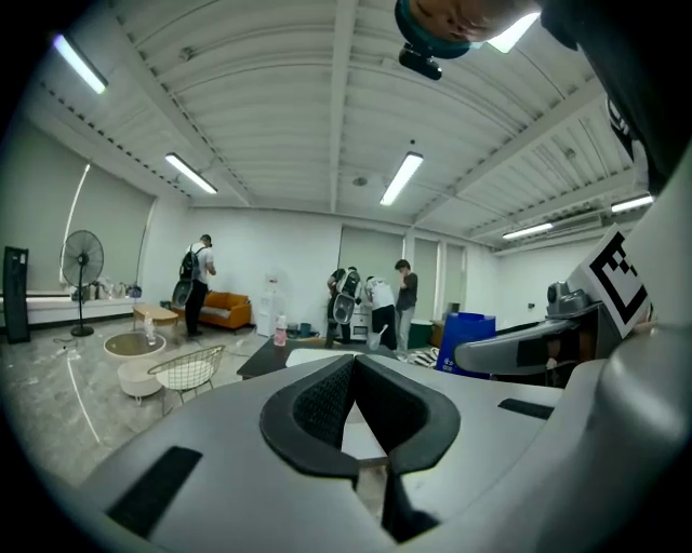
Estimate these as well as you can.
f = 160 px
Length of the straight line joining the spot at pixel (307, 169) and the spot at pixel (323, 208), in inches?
around 42.2 in
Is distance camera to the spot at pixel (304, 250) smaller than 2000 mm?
no
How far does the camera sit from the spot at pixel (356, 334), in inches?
around 112.9 in
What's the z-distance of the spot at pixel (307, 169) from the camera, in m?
around 2.156 m
